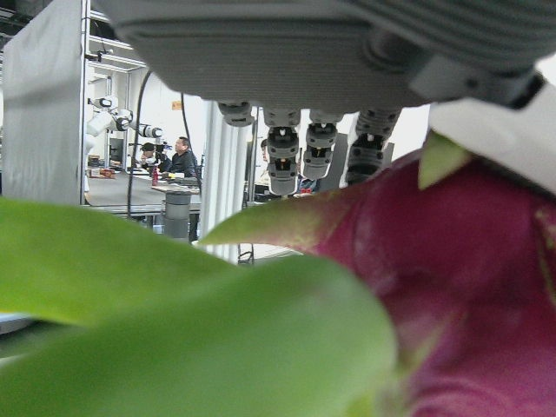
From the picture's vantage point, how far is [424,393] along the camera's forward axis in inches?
3.55

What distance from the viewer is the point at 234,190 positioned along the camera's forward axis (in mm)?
629

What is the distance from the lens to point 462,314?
9.2 cm

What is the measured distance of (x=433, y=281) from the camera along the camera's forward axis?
0.312ft

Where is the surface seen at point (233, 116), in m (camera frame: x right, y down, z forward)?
(-0.021, -0.040, 0.179)

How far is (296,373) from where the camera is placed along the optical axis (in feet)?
0.250

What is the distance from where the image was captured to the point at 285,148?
0.701 feet

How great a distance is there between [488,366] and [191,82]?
93 mm

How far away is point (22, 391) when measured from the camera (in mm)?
76

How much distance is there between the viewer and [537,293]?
0.292 feet

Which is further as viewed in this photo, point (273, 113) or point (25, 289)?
point (273, 113)

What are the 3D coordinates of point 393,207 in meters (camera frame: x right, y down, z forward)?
(0.029, 0.000, 0.102)

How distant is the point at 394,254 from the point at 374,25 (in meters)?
0.054

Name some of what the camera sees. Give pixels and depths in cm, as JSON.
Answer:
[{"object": "fruit", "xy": [469, 304], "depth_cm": 9.3}]

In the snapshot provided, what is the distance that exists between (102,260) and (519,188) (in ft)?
0.334

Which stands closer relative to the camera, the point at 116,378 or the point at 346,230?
the point at 116,378

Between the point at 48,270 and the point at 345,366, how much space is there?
7.6cm

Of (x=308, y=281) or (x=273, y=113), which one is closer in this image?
(x=308, y=281)
